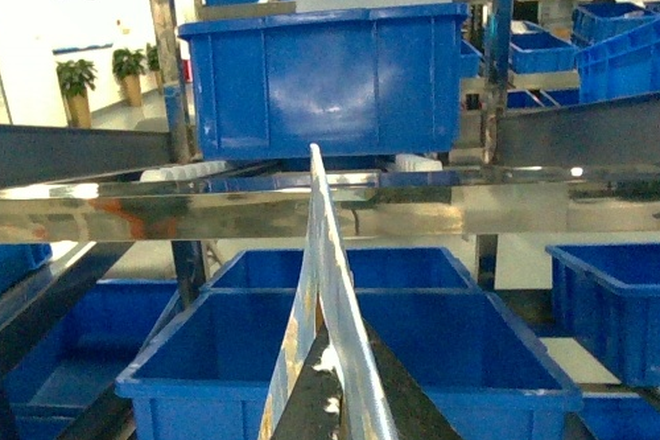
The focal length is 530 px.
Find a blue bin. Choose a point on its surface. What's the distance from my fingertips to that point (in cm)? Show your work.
Where the fingertips would meet: pixel (339, 335), depth ≈ 10.0 cm
Blue bin: pixel (335, 81), depth ≈ 64.6 cm
Forward = object depth − fingertip depth = 64.6 − 10.0 = 54.6 cm
Right of the fingertips ≈ 4.3 cm
Down from the fingertips ≈ -18.5 cm
Straight-line distance = √(forward² + right² + down²) = √(54.6² + 4.3² + (-18.5)²) = 57.8 cm
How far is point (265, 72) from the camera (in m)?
0.655
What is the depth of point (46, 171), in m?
0.667
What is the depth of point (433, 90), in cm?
63.6
